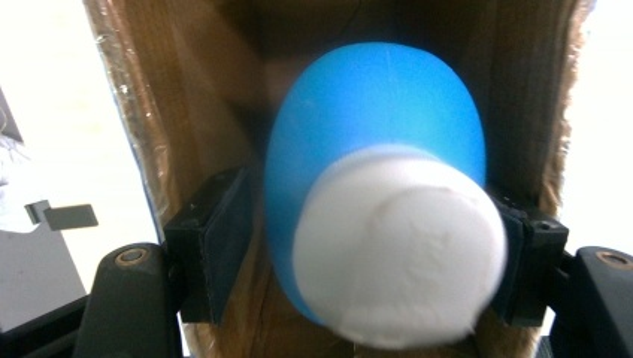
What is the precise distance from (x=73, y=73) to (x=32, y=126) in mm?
63

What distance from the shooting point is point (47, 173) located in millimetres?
276

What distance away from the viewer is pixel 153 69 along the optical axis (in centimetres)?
7.0

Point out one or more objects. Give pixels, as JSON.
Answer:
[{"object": "bottle", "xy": [373, 185]}]

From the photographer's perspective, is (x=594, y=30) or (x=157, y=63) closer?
(x=157, y=63)

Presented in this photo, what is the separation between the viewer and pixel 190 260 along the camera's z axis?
6.8 cm

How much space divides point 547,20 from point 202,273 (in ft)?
0.32

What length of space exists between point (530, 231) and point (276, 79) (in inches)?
7.68

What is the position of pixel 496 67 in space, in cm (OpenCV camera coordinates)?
(5.5, -3.4, 9.9)

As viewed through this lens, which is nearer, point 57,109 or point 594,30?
point 594,30

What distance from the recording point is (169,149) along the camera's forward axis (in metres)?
0.07

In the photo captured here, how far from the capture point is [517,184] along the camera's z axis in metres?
0.08

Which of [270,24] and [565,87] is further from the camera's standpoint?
[270,24]

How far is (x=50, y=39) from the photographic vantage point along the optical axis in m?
0.24

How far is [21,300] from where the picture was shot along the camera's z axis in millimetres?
330

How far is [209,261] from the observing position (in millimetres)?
69

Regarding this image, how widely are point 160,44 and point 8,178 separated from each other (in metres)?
0.30

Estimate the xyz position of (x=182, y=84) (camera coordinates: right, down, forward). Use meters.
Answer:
(-0.034, -0.024, 0.081)
